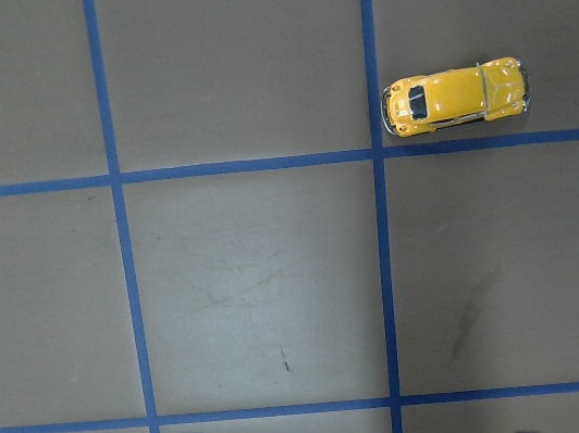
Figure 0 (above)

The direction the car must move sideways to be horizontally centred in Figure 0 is left.
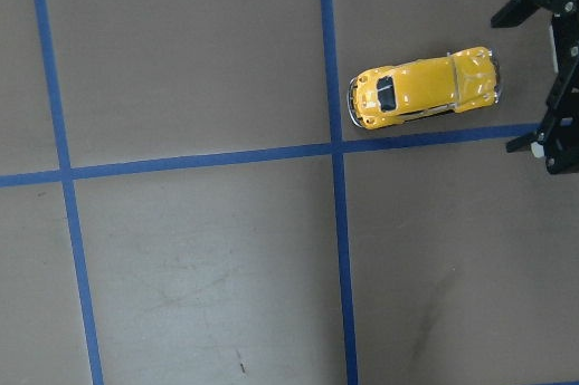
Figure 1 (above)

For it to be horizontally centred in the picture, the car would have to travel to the left.
